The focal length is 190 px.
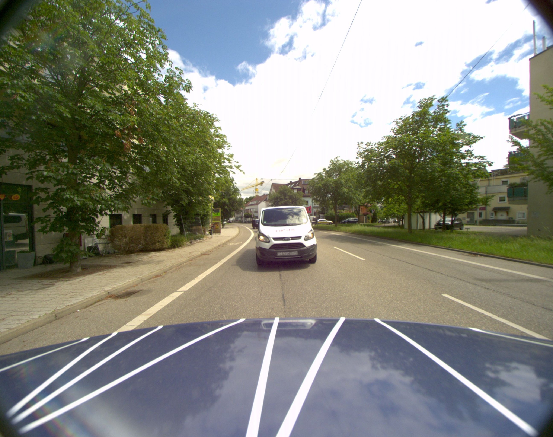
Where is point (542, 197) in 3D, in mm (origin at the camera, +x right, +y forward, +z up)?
(17382, 12760, 1523)

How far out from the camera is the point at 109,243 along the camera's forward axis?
9.52 m

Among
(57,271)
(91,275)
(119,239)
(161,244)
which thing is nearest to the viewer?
(91,275)

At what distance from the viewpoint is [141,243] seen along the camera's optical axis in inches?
373

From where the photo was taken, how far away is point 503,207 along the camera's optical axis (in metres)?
33.5

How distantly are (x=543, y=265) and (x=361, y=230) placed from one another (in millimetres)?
12938

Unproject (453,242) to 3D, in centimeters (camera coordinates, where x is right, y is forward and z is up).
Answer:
(879, 973, -109)

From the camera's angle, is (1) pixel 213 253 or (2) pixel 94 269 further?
(1) pixel 213 253

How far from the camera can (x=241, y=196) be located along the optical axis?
38.6m

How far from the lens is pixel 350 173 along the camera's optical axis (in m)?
24.8

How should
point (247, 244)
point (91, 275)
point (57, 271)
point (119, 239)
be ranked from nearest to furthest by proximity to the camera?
point (91, 275) → point (57, 271) → point (119, 239) → point (247, 244)

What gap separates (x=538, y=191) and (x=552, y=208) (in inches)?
51.0

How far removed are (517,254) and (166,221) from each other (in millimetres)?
19220

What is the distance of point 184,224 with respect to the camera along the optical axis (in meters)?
13.6

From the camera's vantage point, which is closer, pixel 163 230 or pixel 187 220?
pixel 163 230

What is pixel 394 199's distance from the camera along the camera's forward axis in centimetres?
1560

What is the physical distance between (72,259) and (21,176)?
3.79 metres

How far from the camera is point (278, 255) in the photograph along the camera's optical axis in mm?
5548

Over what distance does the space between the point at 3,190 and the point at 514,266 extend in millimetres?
17064

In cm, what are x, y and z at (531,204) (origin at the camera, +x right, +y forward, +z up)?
(1731, 1324, 107)

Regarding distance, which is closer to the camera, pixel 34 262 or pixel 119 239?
pixel 34 262

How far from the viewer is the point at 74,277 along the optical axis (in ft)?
20.6

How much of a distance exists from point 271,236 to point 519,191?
891 inches
